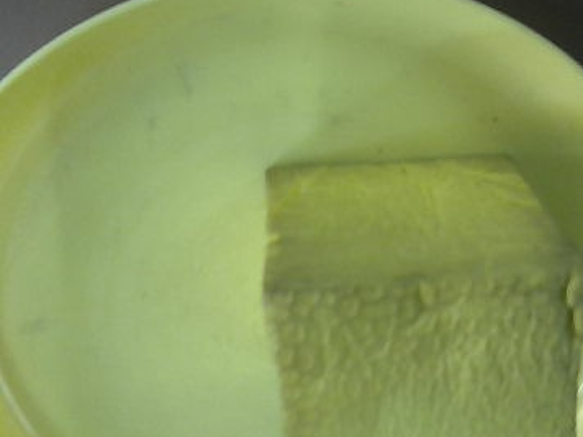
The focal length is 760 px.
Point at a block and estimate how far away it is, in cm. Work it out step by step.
Position in the image: (423, 398)
Edges: (277, 363), (574, 347)
Size in pixels = √((574 − 277)² + (363 − 347)²) = 297 px
Physical size ≈ 5.2 cm
Depth = focal length × physical size / size in pixels = 760 × 5.2 / 297 = 13.3 cm
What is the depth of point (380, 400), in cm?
13.4
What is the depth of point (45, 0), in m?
0.163
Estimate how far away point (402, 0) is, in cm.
15.5
